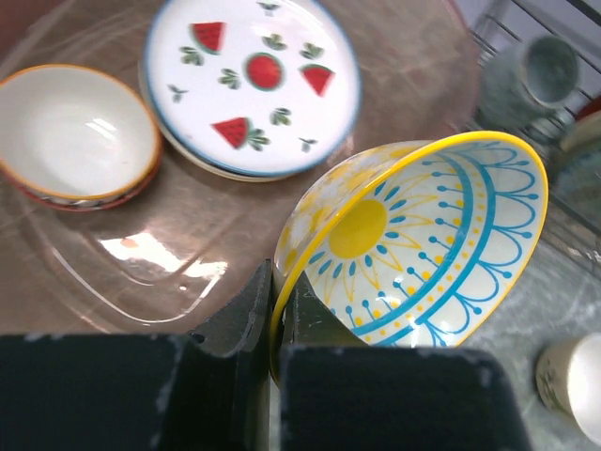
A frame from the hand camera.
viewer distance to the spot at pixel (407, 205)	17.3 centimeters
the spot at pixel (125, 263) camera range	34.1 centimeters
foreground pick, the spot at pixel (241, 400) vs the spot at pixel (520, 336)	The spot at pixel (241, 400)
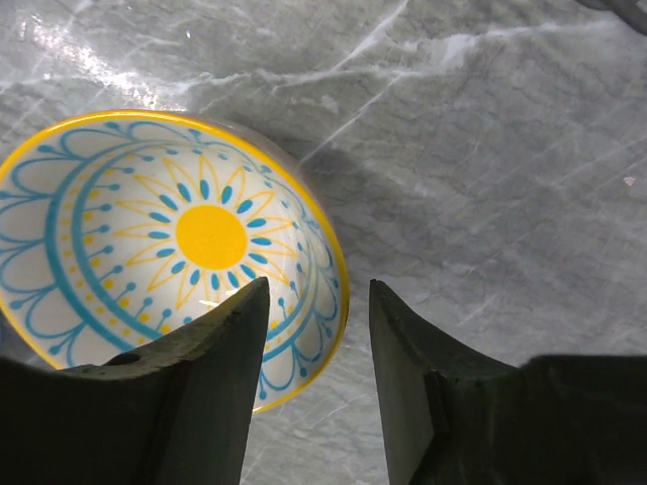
viewer distance to the spot at pixel (538, 262)	20.2 centimeters
the spot at pixel (349, 413) camera range	25.9 centimeters
foreground pick, the spot at pixel (119, 81) vs the spot at pixel (338, 329)	The spot at pixel (338, 329)
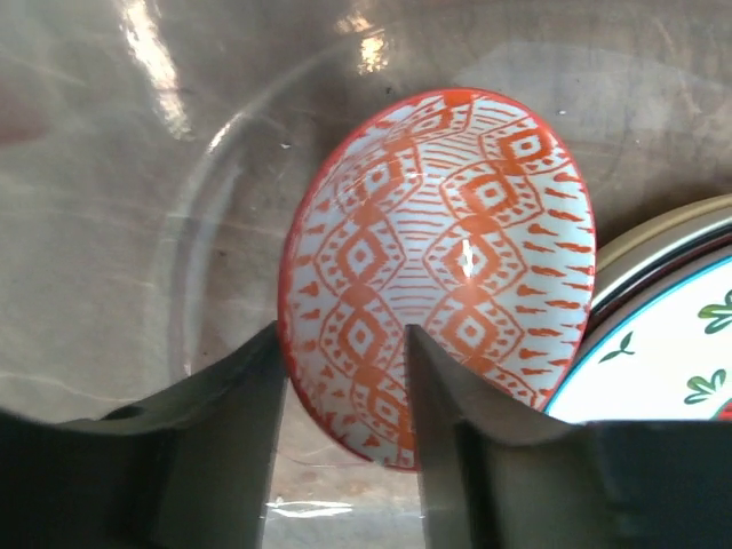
viewer distance to the spot at pixel (149, 372)	21.4 centimeters
the spot at pixel (662, 124) camera range	18.3 centimeters
foreground pick, the spot at pixel (455, 265) vs the spot at pixel (57, 300)	The spot at pixel (455, 265)
